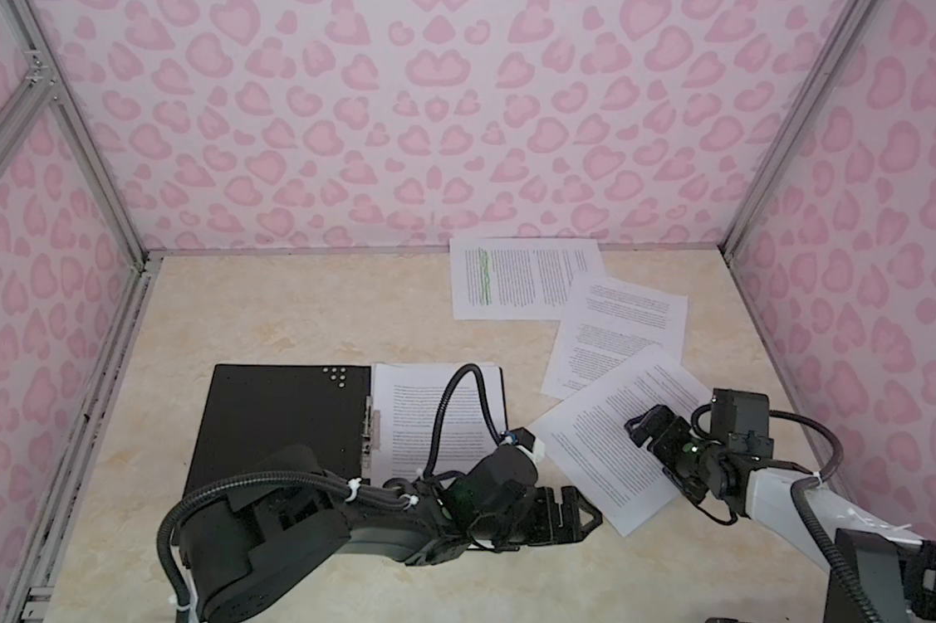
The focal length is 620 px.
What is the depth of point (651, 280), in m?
1.199
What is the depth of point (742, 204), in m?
1.193
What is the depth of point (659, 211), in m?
1.211
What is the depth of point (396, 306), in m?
1.152
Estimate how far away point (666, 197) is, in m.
1.182
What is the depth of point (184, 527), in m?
0.506
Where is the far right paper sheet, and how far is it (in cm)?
(612, 329), 111.0 cm
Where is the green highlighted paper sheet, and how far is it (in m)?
(492, 279), 1.190 m
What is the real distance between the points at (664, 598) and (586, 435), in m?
0.245
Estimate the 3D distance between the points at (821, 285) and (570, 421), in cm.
47.9
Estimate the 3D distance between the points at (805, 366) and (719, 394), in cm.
43.8
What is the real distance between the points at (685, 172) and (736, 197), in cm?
13.3
